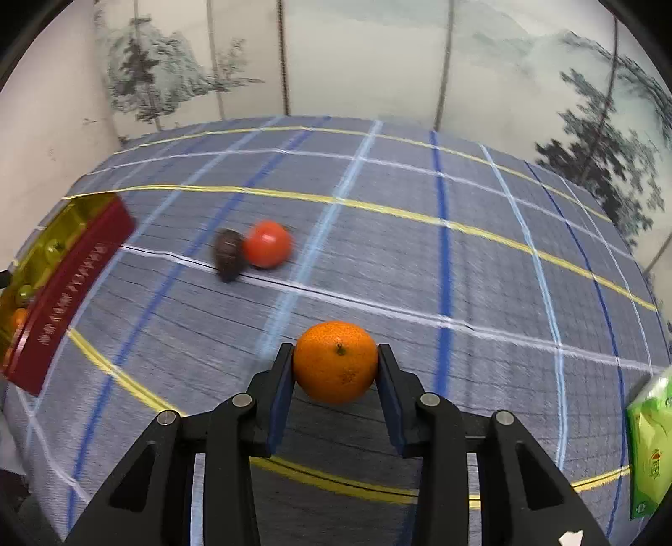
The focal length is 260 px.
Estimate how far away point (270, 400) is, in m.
0.076
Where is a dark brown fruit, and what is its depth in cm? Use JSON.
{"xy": [229, 256], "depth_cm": 16.1}
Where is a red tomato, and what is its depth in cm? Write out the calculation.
Position in the image: (267, 245)
Opposite edges: (249, 263), (284, 228)
Apparent size = √((284 - 249)² + (263 - 228)²) = 49 px
True size ≈ 3.4 cm
Depth = focal length · true size / apparent size = 260 · 3.4 / 49 = 18.0 cm
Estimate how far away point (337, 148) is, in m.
0.325
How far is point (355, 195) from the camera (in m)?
0.247
